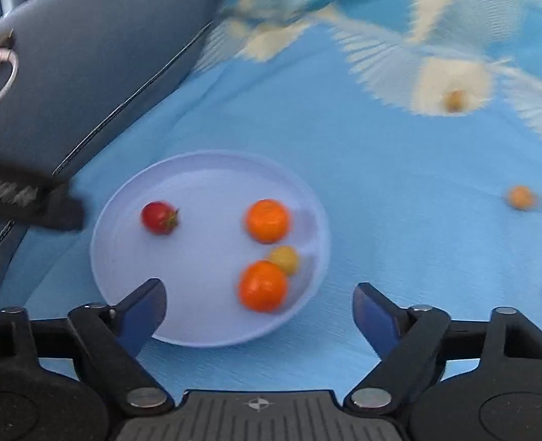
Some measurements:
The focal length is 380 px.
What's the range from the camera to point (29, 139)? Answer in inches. 11.2 inches.
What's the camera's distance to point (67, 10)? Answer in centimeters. The camera is 32.3 centimeters from point (67, 10).
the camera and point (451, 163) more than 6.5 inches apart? yes
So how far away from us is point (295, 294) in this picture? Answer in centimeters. Somewhere near 27.6 centimeters.
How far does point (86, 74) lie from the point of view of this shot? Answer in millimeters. The camera is 333 millimeters from point (86, 74).
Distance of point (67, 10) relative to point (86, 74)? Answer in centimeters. roughly 8.5 centimeters
